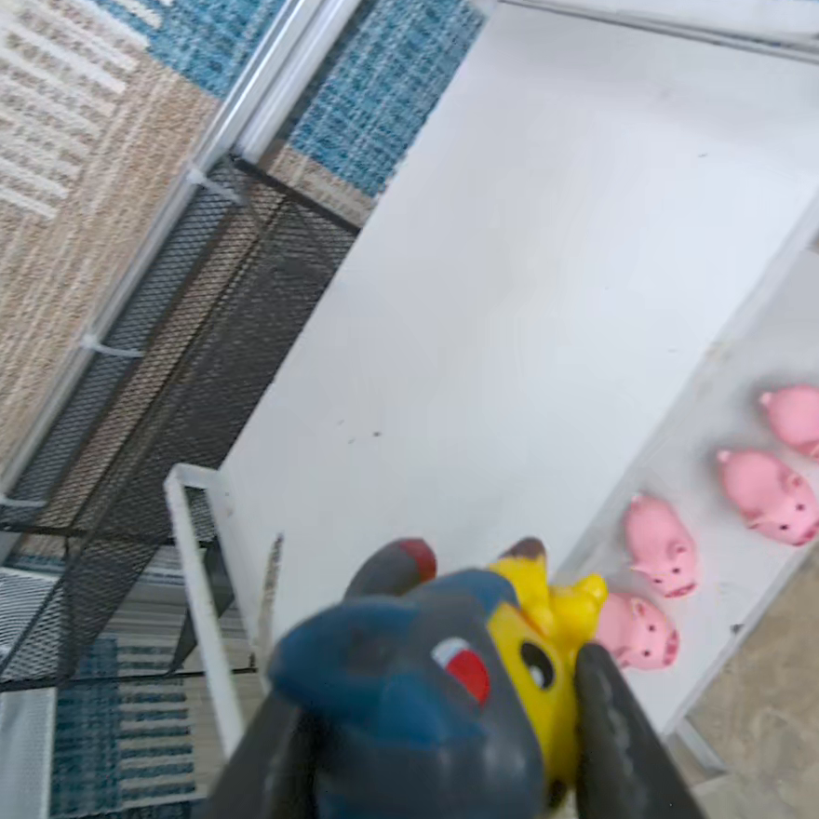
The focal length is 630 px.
the pig at (772, 496) grasp width: 30 millimeters
